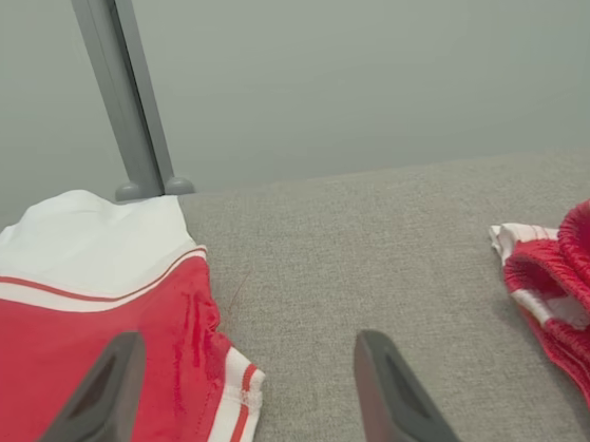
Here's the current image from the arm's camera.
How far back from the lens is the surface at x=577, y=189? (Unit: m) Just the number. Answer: 0.339
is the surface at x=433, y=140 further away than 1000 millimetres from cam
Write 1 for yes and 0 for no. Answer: 0
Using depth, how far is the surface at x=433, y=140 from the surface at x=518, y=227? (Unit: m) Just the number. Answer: 0.466
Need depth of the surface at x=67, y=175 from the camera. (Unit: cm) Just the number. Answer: 71.3
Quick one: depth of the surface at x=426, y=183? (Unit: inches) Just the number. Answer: 14.4
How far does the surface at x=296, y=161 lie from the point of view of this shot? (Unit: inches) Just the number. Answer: 28.2
